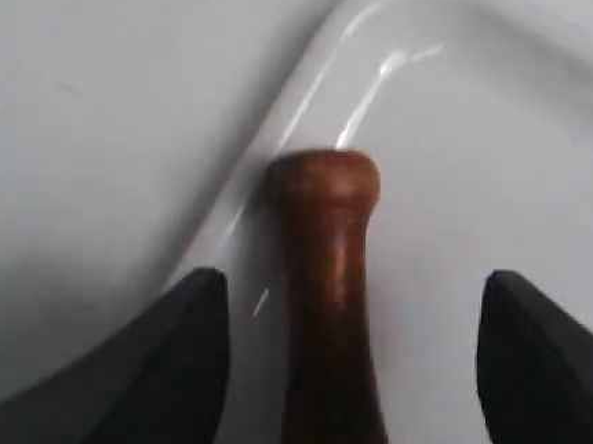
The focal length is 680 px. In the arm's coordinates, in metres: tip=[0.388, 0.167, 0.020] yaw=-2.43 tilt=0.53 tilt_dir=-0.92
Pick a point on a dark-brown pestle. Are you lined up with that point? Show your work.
Dark-brown pestle: pixel (328, 328)
Spot straight below the gripper: (352, 350)
Offset right in the image ≈ -0.005 m
Offset up in the image ≈ 0.004 m
Image right, in the arm's axes = (cos(yaw), sin(yaw)) = (cos(-2.43), sin(-2.43)) = (-0.757, -0.653)
Image up, in the arm's axes = (-sin(yaw), cos(yaw)) = (0.653, -0.757)
Move = offset right * image right + offset up * image up = -0.005 * (-0.757, -0.653) + 0.004 * (0.653, -0.757) = (0.006, 0.000) m
Goal = tip + move = (0.388, 0.167) + (0.006, 0.000) = (0.394, 0.167) m
Distance to move = sqrt(0.006^2 + 0.000^2) = 0.006 m
Lined up (within 0.02 m)? 0.006 < 0.02, so yes
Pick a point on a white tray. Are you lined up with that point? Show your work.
White tray: pixel (555, 137)
Spot straight below the gripper: (352, 350)
Offset right in the image ≈ 0.050 m
Offset up in the image ≈ 0.048 m
Image right, in the arm's axes = (cos(yaw), sin(yaw)) = (cos(-2.43), sin(-2.43)) = (-0.757, -0.653)
Image up, in the arm's axes = (-sin(yaw), cos(yaw)) = (0.653, -0.757)
Move = offset right * image right + offset up * image up = 0.050 * (-0.757, -0.653) + 0.048 * (0.653, -0.757) = (-0.007, -0.069) m
Goal = tip + move = (0.388, 0.167) + (-0.007, -0.069) = (0.381, 0.098) m
Distance to move = sqrt((-0.007)^2 + (-0.069)^2) = 0.069 m
Lined up (within 0.02 m)? 0.069 >= 0.02, so no
